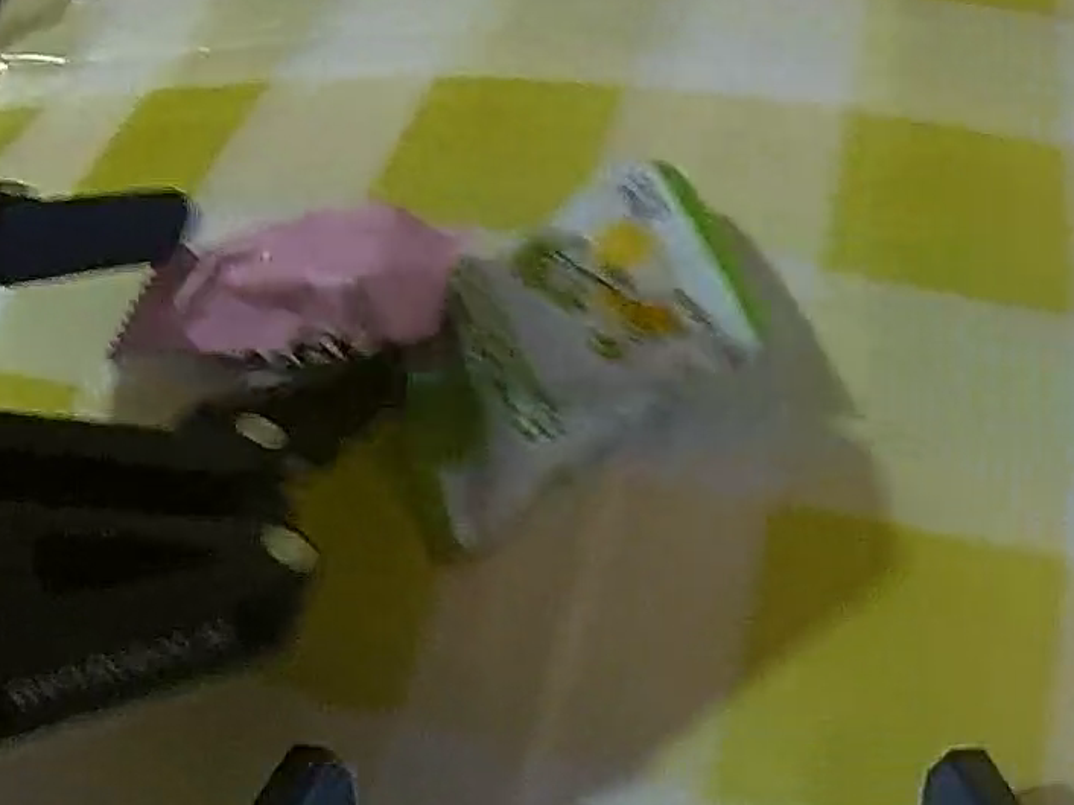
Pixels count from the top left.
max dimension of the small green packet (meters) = 0.07
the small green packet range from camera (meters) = 0.16
